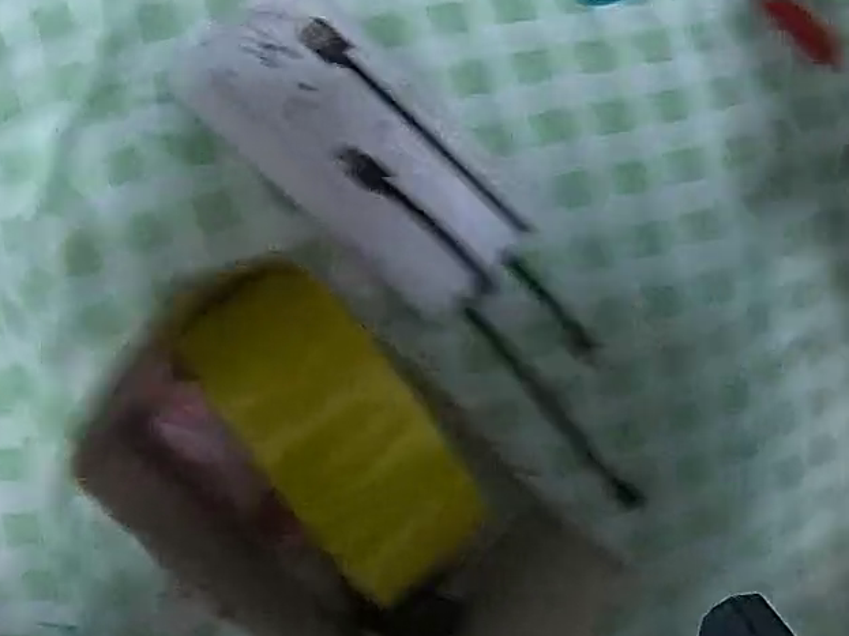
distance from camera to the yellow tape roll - 8in.
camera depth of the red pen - 12in.
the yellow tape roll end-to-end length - 4in.
